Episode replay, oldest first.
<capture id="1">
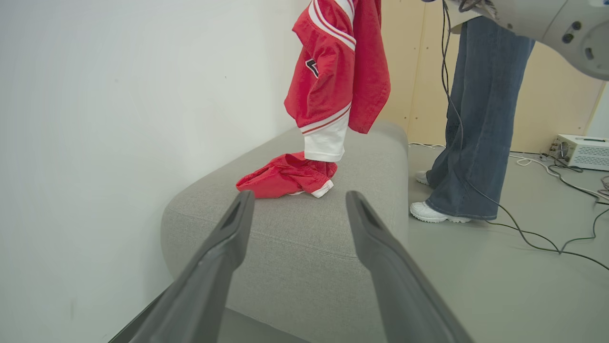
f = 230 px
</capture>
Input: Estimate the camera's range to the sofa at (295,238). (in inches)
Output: 16.1 inches
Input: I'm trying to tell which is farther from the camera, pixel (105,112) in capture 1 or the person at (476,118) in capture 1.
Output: The person at (476,118) in capture 1
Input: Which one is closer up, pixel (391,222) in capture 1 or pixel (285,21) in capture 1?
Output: Pixel (391,222) in capture 1
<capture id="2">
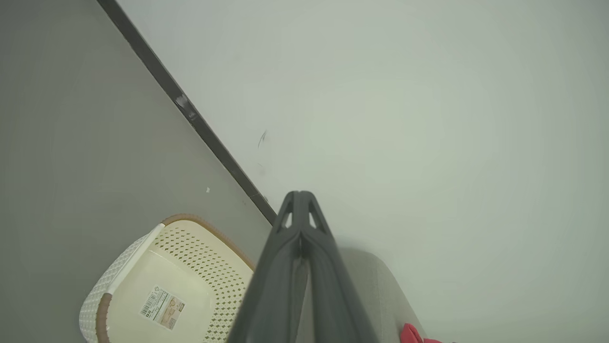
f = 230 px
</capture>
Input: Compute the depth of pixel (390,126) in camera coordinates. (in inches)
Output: 22.1 inches
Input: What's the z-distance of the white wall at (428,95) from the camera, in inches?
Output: 19.9 inches
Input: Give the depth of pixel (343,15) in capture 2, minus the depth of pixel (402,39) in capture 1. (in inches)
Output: -48.4 inches
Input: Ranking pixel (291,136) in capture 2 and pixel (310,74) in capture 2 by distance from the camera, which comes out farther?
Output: Pixel (291,136) in capture 2
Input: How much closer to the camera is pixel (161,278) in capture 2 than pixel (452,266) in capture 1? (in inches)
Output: 11.3 inches
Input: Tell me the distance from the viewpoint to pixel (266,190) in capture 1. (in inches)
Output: 18.5 inches
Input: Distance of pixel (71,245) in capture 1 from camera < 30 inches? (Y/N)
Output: Y
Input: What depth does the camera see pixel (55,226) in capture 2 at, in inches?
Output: 13.6 inches
